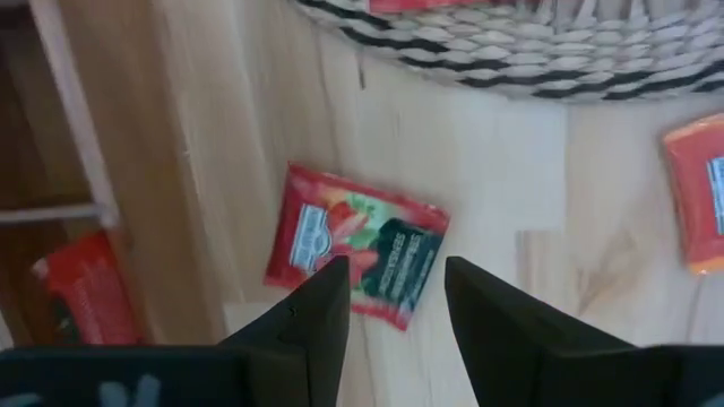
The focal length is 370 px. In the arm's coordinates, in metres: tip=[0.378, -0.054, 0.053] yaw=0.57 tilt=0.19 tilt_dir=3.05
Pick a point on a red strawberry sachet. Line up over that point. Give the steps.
Red strawberry sachet: at (353, 221)
Going straight down, the gripper lands at: (409, 218)
Gap right in the image: about -0.025 m
Gap up in the image: about -0.003 m
Image right, in the arm's axes = (cos(yaw), sin(yaw)) = (cos(0.57), sin(0.57)) = (0.842, 0.540)
Image up, in the arm's axes = (-sin(yaw), cos(yaw)) = (-0.540, 0.842)
Move = gap right * image right + gap up * image up = -0.025 * (0.842, 0.540) + (-0.003) * (-0.540, 0.842) = (-0.019, -0.016) m
New position = tip + move = (0.378, -0.054) + (-0.019, -0.016) = (0.359, -0.070) m
Length of the move = sqrt((-0.019)^2 + (-0.016)^2) = 0.025 m
Lined up to begin with (within 0.02 m)? 0.025 >= 0.02, so no
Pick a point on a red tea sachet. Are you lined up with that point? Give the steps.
Red tea sachet: at (695, 143)
Going straight down, the gripper lands at: (409, 218)
Gap right in the image: about 0.108 m
Gap up in the image: about 0.034 m
Image right, in the arm's axes = (cos(yaw), sin(yaw)) = (cos(0.57), sin(0.57)) = (0.842, 0.540)
Image up, in the arm's axes = (-sin(yaw), cos(yaw)) = (-0.540, 0.842)
Move = gap right * image right + gap up * image up = 0.108 * (0.842, 0.540) + 0.034 * (-0.540, 0.842) = (0.073, 0.087) m
New position = tip + move = (0.378, -0.054) + (0.073, 0.087) = (0.451, 0.033) m
Length of the move = sqrt(0.073^2 + 0.087^2) = 0.114 m
Lined up (within 0.02 m)? 0.114 >= 0.02, so no
